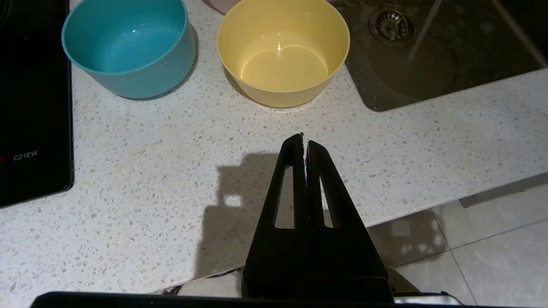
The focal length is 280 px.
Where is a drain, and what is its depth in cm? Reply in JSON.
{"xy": [392, 20], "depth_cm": 32.6}
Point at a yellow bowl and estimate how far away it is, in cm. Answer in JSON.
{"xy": [284, 37], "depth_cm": 31.4}
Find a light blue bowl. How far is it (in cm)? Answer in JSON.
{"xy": [128, 37], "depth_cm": 31.4}
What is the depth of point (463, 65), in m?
0.303
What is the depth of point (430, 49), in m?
0.311
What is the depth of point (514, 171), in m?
0.260
